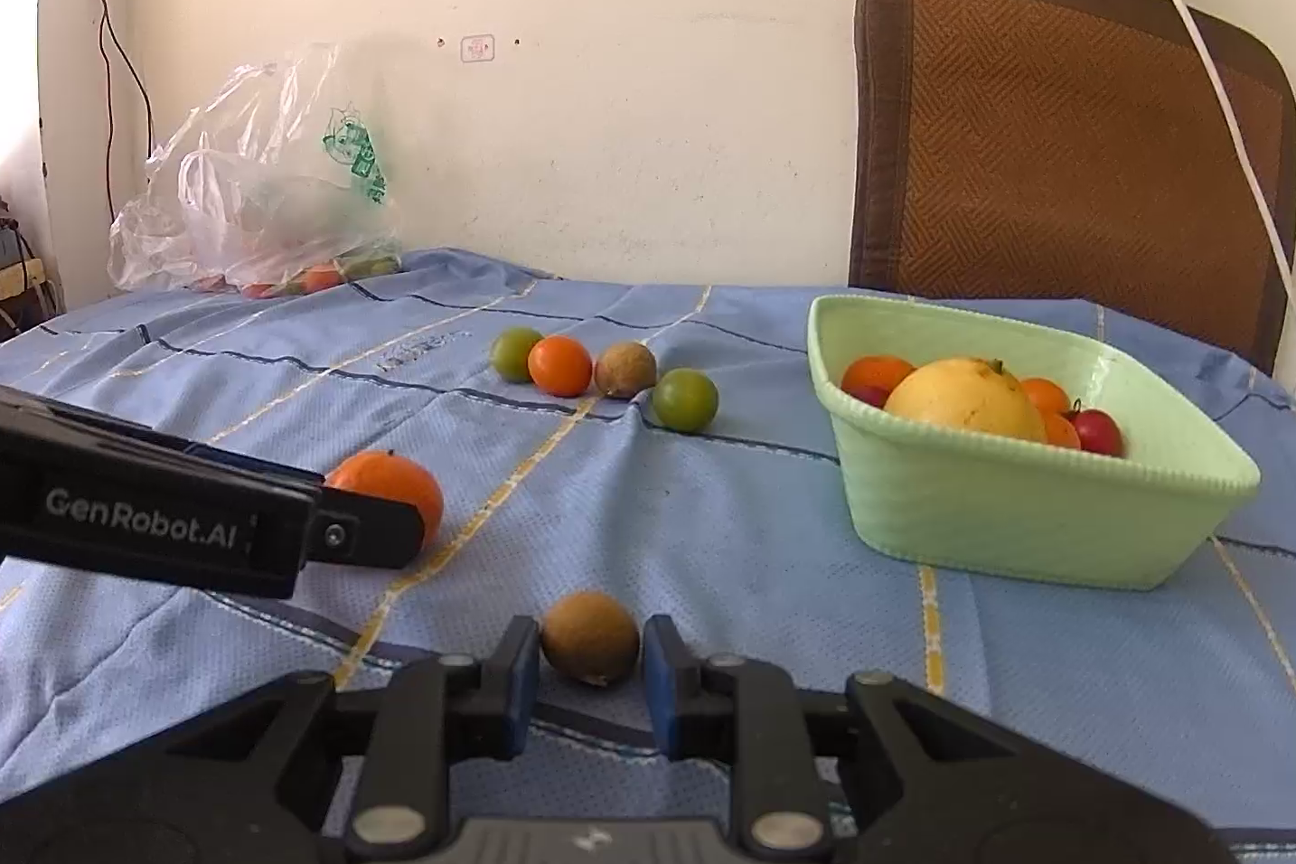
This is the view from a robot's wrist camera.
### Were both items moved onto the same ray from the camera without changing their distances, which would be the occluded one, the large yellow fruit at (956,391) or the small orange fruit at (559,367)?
the small orange fruit

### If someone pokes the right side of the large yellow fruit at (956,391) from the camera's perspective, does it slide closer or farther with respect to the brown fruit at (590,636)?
closer

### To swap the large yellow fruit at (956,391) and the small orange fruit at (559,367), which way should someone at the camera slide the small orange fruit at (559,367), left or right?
right

